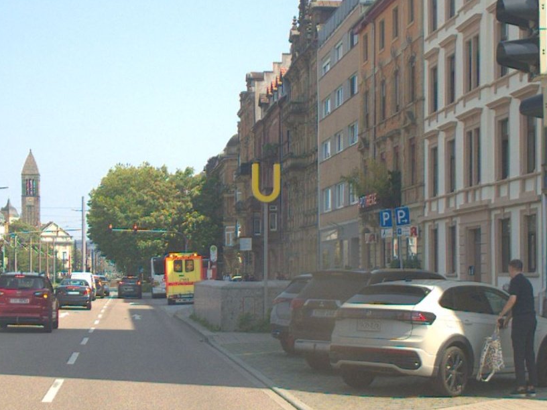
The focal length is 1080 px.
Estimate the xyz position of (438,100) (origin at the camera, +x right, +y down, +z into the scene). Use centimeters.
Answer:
(723, -433, 4841)

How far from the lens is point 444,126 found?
4669 cm

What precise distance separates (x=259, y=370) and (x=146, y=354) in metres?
4.60

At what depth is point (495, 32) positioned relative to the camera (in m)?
41.3

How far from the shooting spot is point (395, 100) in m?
56.3

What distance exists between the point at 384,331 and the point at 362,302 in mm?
652

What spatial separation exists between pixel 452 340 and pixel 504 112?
2725 cm

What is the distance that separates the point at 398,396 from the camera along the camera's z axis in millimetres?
13653

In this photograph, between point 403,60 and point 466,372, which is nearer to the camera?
point 466,372

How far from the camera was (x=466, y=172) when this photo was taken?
44153 millimetres

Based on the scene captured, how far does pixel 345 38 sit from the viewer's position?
68.3 metres

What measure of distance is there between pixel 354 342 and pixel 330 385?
3.41ft

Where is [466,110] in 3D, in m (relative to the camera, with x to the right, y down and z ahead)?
(7.55, -3.50, 43.17)

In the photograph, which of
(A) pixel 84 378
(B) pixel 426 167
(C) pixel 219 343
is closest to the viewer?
(A) pixel 84 378

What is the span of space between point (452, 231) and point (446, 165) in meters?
2.71

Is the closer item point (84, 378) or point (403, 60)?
point (84, 378)

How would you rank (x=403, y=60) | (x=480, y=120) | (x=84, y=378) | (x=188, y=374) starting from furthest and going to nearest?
(x=403, y=60)
(x=480, y=120)
(x=188, y=374)
(x=84, y=378)

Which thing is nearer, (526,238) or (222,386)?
(222,386)

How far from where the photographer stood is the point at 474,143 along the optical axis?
43325 millimetres

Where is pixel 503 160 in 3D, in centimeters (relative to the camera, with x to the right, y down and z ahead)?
(853, -156, 4116)

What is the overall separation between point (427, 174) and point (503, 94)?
10.1m

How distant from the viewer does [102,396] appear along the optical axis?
43.8ft

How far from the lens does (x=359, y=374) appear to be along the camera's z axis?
15227mm
